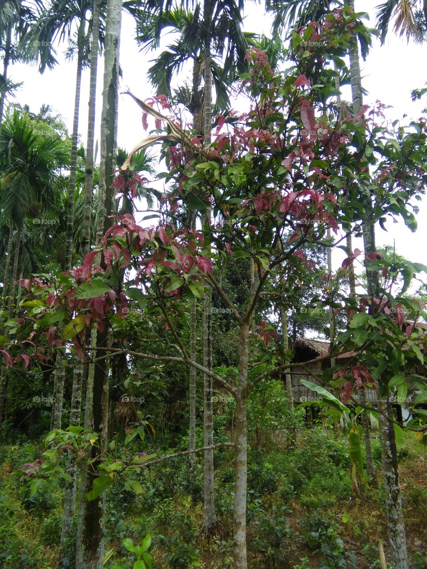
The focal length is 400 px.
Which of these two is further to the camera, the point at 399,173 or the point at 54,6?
the point at 54,6

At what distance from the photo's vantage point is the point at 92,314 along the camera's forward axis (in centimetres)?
201

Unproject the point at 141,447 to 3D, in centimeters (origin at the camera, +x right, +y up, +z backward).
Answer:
(-136, -311, -769)

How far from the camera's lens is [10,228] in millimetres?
9883

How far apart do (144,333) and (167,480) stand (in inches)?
84.2

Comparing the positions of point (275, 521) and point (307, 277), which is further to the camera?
point (275, 521)

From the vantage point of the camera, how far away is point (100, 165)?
2922 mm

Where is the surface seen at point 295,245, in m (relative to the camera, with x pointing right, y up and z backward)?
(0.53, 0.25, -2.65)

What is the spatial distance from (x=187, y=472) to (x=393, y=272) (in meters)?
4.86

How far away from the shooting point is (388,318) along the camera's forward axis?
212cm

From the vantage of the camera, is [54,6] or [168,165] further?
[54,6]

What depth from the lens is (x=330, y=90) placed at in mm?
2557

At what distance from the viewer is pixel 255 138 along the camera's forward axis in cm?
247

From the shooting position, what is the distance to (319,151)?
260 cm

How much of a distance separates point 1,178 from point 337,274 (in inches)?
320

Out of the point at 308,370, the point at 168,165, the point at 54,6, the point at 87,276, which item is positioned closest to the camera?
the point at 87,276

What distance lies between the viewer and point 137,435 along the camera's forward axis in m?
7.86

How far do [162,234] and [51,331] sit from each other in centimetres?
84

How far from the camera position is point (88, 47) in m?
7.23

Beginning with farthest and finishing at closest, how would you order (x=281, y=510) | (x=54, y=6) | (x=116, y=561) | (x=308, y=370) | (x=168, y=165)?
1. (x=54, y=6)
2. (x=281, y=510)
3. (x=116, y=561)
4. (x=168, y=165)
5. (x=308, y=370)

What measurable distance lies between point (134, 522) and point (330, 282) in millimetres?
3942

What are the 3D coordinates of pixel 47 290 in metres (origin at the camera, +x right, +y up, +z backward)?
(-0.92, -0.03, -2.25)

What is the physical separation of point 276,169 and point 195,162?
53cm
